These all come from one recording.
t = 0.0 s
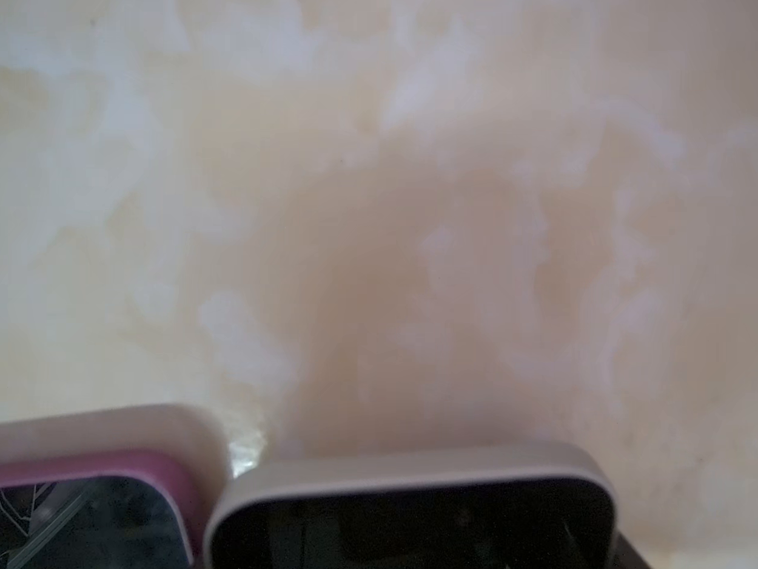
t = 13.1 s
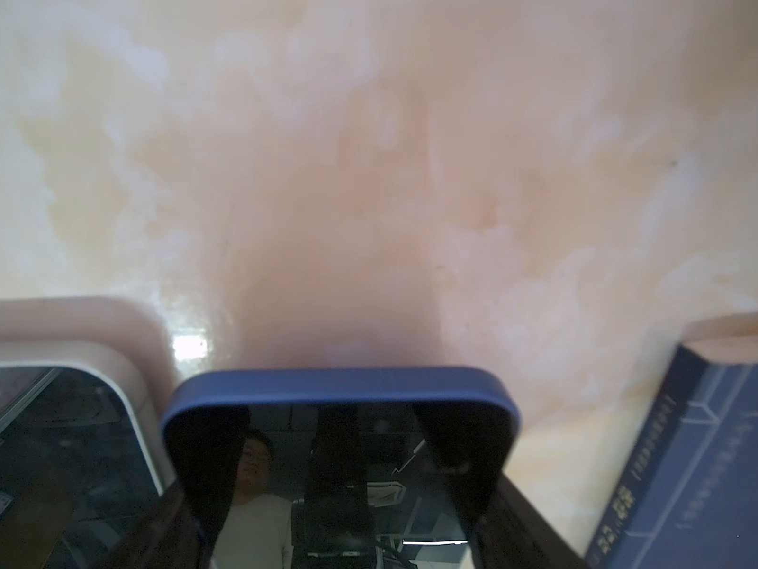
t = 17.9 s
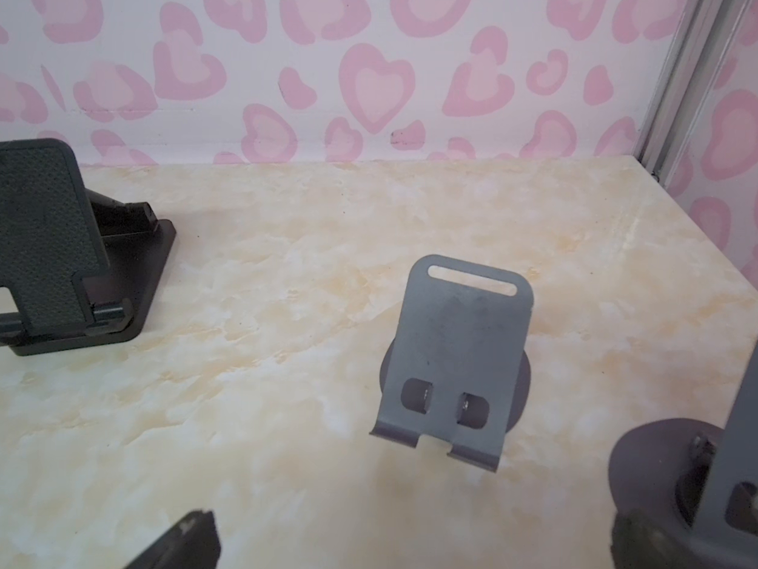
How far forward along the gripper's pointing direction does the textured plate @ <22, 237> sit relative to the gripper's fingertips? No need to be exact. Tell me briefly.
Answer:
145 millimeters in the pointing direction.
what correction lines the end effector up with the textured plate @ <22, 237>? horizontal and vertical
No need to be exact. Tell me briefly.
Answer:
Slide 202 millimeters left and 19 millimeters up.
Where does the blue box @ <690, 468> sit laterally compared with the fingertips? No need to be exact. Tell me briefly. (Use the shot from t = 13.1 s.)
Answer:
For the blue box @ <690, 468>: 111 millimeters right.
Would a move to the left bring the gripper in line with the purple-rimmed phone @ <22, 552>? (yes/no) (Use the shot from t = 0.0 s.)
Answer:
yes
